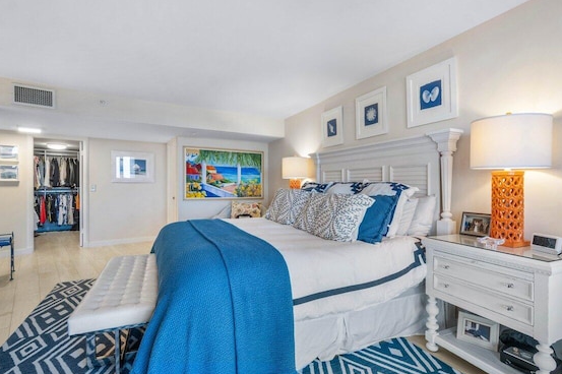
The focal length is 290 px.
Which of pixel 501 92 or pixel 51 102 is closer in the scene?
pixel 501 92

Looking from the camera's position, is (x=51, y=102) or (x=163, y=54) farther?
(x=51, y=102)

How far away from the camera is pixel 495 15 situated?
6.67ft

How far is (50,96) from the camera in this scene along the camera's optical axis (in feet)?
11.3

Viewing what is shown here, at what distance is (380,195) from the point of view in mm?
2330

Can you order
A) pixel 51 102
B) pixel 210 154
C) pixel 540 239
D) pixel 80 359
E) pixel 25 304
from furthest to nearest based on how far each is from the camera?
pixel 210 154 > pixel 51 102 > pixel 25 304 > pixel 80 359 > pixel 540 239

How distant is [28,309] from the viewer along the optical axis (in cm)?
271

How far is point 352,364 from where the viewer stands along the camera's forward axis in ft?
5.96

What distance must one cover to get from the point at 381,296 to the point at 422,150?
1321 mm

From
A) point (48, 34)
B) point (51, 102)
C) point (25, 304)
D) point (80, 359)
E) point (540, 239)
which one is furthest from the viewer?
point (51, 102)

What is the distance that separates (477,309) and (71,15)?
3.21 m

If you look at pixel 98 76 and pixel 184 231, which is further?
pixel 98 76

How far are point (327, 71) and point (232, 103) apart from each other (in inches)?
61.9

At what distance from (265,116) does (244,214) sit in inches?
65.2

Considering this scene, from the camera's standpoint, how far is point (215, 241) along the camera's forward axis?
1.93 metres

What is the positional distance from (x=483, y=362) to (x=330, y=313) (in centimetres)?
91

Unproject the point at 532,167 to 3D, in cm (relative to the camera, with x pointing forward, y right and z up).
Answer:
(159, 139, 11)

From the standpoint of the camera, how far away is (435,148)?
7.86 feet

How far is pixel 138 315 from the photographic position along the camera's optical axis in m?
1.51

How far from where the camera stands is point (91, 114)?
12.1 feet

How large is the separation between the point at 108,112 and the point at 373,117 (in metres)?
3.23

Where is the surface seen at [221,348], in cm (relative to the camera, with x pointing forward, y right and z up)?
(133, -27, -73)

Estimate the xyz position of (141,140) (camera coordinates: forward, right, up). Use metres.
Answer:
(5.67, -2.63, 0.87)
